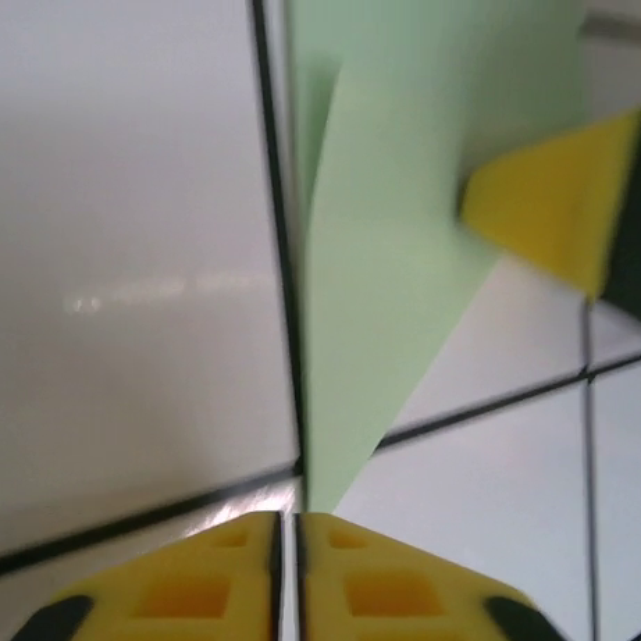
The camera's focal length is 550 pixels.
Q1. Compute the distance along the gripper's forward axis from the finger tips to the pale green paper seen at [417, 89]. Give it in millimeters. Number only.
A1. 70

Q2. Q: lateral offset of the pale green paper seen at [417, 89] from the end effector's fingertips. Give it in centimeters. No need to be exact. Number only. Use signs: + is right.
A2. 3

